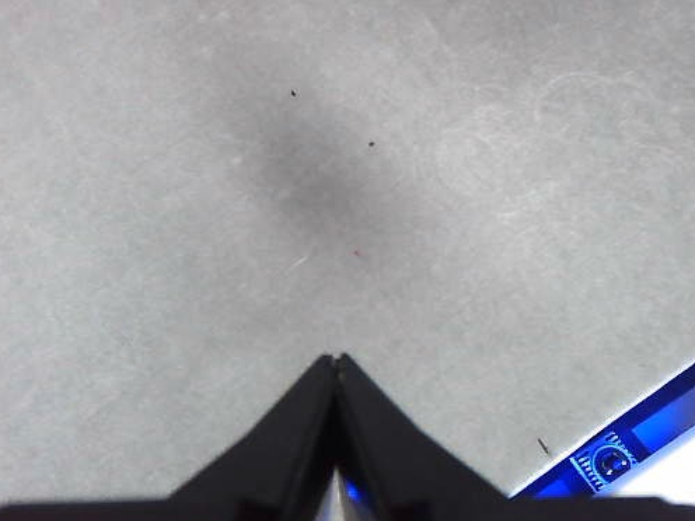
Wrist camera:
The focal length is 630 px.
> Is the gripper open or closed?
The gripper looks closed, with its dark fingers meeting at the tips.
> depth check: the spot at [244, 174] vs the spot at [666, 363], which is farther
It's the spot at [244, 174].
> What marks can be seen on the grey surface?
A few small dark specks and faint scuffs
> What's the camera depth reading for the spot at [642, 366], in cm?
It's about 33.6 centimeters away.
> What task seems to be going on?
None clear; the gripper is over a mostly bare surface
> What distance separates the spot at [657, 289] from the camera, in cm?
Close to 34.4 centimeters.
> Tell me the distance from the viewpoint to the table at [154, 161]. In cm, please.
It's 39.3 centimeters away.
